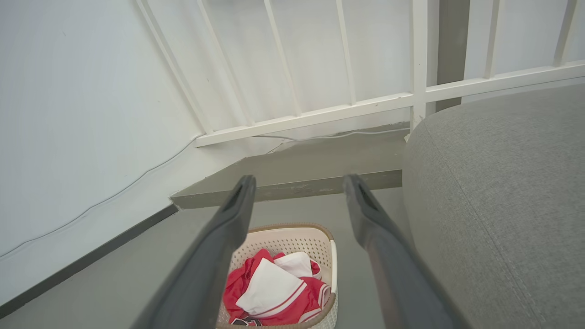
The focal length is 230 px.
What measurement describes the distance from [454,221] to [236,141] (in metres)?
0.909

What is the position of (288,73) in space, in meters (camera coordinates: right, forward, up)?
(-0.016, 0.720, 0.290)

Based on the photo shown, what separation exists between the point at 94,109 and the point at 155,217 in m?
0.473

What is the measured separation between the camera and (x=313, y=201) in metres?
0.790

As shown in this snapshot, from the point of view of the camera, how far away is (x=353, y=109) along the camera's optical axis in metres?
0.750

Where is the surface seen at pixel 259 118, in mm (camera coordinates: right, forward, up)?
(-162, 1064, 213)

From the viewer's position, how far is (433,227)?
0.316 meters

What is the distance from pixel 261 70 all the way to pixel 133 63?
46.8 centimetres

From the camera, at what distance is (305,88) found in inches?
39.08

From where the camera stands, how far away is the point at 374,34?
836 mm

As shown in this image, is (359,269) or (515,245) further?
(359,269)

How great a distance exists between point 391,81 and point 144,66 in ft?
3.074

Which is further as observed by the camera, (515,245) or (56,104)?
(56,104)

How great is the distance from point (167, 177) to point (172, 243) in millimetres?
272

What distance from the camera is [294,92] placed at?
77.0cm

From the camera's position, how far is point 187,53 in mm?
814

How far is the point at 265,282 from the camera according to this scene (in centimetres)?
50.7

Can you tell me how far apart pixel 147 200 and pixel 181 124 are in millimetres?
343

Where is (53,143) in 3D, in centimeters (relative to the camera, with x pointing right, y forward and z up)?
(-77.1, 67.7, 6.3)

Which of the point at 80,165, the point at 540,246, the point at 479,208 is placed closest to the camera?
the point at 540,246

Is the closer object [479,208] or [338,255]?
[479,208]

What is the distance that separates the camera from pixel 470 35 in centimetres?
73.1

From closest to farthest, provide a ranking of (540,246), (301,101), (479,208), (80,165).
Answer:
(540,246) < (479,208) < (80,165) < (301,101)
